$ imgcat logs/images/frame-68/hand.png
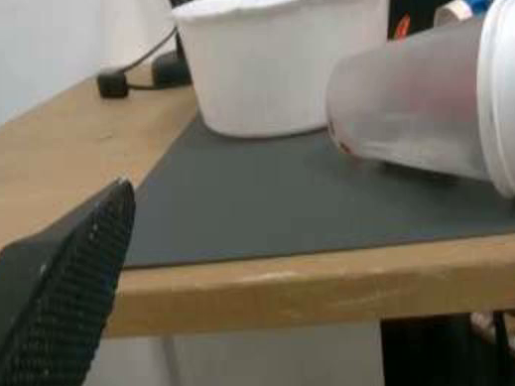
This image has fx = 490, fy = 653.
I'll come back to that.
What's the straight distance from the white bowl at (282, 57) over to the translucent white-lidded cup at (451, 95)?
16.6 cm.
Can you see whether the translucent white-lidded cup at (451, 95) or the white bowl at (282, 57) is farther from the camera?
The white bowl.
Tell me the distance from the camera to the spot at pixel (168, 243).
31.1 cm.
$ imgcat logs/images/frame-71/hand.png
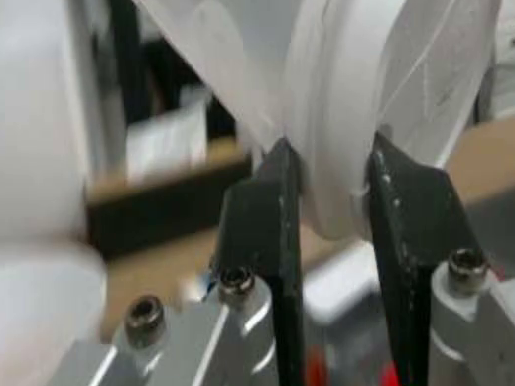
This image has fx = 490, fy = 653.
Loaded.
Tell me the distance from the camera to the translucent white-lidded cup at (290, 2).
13.1 cm.
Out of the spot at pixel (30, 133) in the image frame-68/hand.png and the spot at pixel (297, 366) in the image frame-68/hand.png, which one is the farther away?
The spot at pixel (297, 366) in the image frame-68/hand.png.
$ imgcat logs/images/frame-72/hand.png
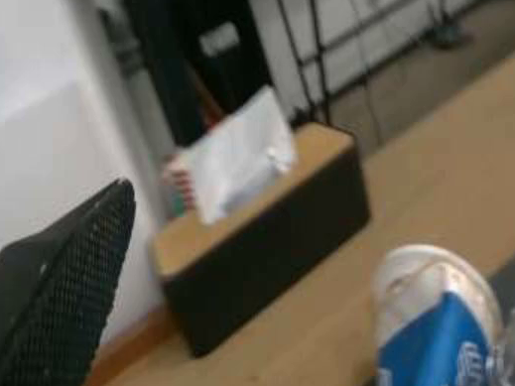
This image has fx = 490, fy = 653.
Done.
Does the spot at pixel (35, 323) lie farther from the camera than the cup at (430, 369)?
No.
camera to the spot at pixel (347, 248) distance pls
53.0 cm.
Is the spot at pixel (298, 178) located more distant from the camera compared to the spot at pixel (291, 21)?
No.
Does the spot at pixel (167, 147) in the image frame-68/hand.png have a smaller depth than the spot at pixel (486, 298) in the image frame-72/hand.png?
No.
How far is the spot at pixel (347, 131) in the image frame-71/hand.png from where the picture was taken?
12.2 cm.
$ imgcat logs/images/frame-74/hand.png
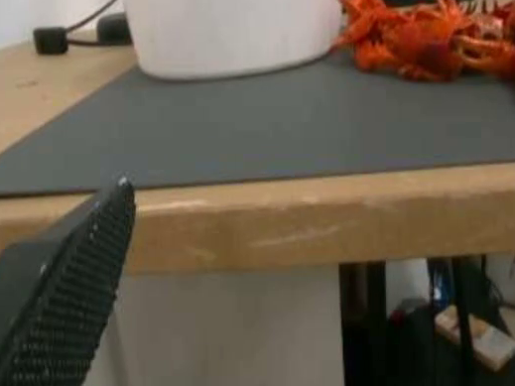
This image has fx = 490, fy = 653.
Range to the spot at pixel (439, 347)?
122.8 cm.
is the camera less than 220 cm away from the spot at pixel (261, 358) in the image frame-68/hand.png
Yes.
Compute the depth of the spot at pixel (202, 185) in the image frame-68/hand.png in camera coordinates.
37.4 cm.
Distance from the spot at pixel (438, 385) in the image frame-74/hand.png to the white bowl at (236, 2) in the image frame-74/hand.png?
100.6 cm.
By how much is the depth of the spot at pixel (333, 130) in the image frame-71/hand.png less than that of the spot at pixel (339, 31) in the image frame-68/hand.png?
26.5 cm.
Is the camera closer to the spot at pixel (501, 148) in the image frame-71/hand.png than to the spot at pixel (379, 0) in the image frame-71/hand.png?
No.
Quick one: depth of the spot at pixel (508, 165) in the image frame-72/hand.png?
51.9 cm.
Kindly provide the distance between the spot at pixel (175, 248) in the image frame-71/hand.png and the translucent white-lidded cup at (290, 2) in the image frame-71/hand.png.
52.3 cm.
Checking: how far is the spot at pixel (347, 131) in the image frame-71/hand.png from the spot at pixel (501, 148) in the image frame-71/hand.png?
74.0 cm.
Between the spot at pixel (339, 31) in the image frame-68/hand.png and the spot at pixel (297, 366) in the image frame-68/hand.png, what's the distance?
79.8 cm.
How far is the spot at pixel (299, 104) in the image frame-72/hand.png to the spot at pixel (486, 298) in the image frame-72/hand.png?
243.4 cm.
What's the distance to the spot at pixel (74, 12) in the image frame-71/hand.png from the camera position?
67.8 cm.
